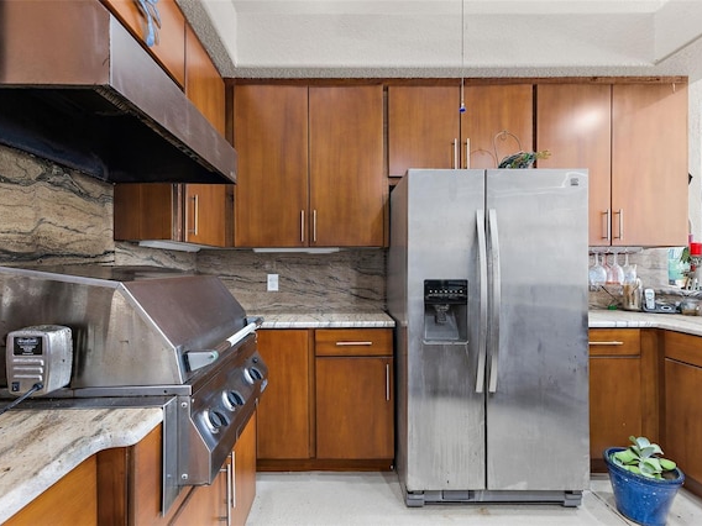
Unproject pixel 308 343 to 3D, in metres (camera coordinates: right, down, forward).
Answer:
(-0.26, 0.49, 2.27)

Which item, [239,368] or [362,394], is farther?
[362,394]

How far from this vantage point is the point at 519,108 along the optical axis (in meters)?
2.49

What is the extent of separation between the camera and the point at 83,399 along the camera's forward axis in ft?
2.91

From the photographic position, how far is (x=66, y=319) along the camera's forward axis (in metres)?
0.91

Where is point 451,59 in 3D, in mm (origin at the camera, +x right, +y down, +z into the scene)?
(627, -1273, 2374)

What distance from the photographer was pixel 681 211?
8.20 feet

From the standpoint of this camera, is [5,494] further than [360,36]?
No

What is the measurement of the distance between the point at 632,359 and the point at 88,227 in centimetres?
295

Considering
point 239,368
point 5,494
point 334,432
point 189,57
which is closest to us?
point 5,494

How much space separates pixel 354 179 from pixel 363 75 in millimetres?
680

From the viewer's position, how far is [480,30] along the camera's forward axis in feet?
7.81

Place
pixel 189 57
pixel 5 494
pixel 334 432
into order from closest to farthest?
pixel 5 494
pixel 189 57
pixel 334 432

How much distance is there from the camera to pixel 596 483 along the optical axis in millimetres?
2226

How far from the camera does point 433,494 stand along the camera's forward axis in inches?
78.7

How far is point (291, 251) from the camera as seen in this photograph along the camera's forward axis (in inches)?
108

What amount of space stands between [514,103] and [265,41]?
1.65 metres

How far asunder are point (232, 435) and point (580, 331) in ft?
5.79

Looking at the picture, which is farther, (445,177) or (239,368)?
(445,177)

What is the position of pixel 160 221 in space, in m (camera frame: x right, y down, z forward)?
(-0.94, -0.20, 1.82)

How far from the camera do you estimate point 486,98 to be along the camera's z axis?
8.14ft

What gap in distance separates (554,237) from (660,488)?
125 cm

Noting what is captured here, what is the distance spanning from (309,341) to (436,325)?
0.76 metres
